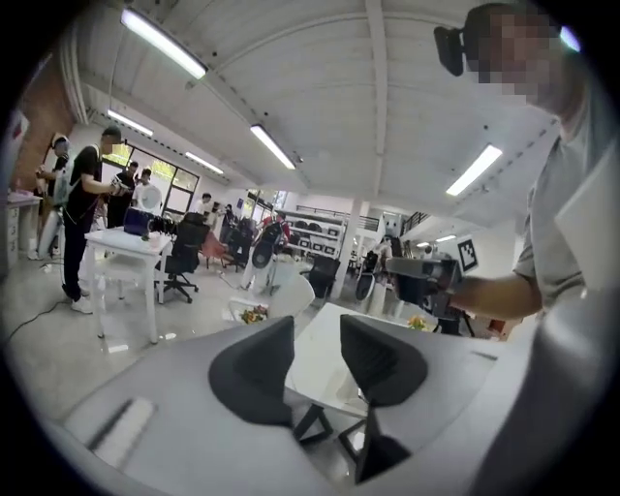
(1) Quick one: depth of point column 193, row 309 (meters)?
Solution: Maybe 1.409 meters.
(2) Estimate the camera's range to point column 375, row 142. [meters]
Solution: About 1.934 meters.
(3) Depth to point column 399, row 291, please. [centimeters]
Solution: It's about 24.8 centimeters away.
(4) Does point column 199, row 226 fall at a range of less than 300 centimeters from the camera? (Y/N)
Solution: Y
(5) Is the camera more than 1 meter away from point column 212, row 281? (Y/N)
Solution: Y
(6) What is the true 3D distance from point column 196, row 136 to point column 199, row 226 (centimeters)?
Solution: I'd say 265.7 centimeters.
